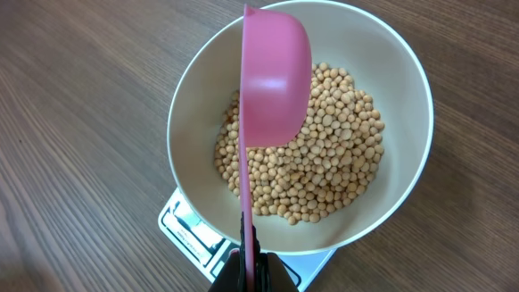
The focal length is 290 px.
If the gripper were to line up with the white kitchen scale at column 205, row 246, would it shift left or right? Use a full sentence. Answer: The white kitchen scale at column 205, row 246 lies to the gripper's left.
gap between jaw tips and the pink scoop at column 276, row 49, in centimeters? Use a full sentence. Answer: The gap from the gripper tips to the pink scoop at column 276, row 49 is around 7.8 cm.
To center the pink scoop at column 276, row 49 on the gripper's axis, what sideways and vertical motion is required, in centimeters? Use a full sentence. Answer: The sideways and vertical offset from the gripper's axis to the pink scoop at column 276, row 49 is 0.8 cm right and 6.4 cm up.
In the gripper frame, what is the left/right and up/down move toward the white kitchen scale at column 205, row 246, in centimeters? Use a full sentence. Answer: To center the white kitchen scale at column 205, row 246 on the tool axis, the gripper moves 4.7 cm left and 11.5 cm down.
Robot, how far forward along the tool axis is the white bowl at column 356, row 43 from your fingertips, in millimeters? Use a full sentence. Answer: Along the gripper's pointing direction, the white bowl at column 356, row 43 lies ahead of the fingertips by 144 mm.
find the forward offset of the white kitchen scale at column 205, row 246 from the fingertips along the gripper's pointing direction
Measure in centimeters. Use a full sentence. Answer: Along where the gripper points, the separation between its tips and the white kitchen scale at column 205, row 246 is 14.1 cm.
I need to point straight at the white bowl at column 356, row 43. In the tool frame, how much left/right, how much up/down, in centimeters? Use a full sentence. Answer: To center the white bowl at column 356, row 43 on the tool axis, the gripper moves 6.9 cm right and 6.2 cm up.
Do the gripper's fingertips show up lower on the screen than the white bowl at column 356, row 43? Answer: Yes.
